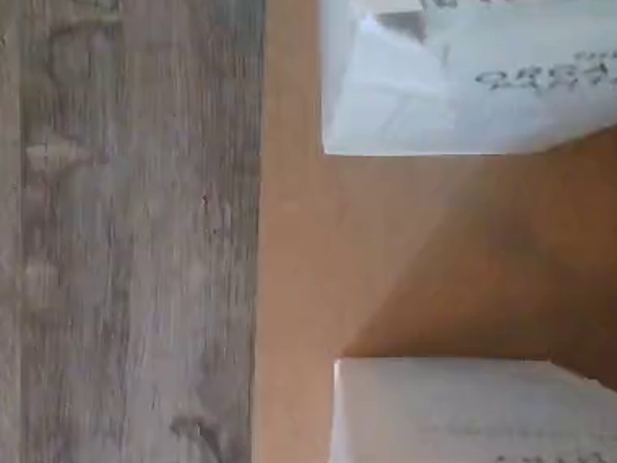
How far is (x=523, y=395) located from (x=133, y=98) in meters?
0.214

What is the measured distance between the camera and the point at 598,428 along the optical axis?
0.167 meters

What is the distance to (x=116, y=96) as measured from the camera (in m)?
0.370

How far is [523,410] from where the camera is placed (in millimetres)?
190

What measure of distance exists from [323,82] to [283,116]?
0.025 metres

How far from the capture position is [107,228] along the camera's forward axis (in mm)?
370

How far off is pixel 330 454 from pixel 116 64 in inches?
6.86

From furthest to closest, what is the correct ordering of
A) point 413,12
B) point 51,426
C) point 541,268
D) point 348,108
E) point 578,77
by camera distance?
point 51,426 > point 541,268 > point 348,108 > point 578,77 > point 413,12

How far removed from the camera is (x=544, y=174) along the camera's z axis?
0.981 ft

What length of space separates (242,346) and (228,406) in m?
0.024

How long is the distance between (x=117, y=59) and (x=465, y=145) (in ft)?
0.516

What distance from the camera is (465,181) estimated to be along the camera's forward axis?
0.300m

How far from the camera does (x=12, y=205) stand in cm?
36.9

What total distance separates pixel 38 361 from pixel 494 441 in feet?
0.828

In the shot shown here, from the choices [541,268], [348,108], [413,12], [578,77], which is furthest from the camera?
[541,268]

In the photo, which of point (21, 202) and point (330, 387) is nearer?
point (330, 387)

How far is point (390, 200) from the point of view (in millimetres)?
300

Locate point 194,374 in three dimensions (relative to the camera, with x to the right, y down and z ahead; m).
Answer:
(-0.044, 0.055, 0.371)

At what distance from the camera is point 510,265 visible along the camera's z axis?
29.9 cm

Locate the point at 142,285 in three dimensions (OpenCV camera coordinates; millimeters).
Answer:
(-63, 20, 370)

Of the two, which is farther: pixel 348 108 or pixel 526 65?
pixel 348 108

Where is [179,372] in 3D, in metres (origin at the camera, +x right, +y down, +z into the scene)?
(-0.049, 0.054, 0.371)

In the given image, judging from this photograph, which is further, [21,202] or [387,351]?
[21,202]
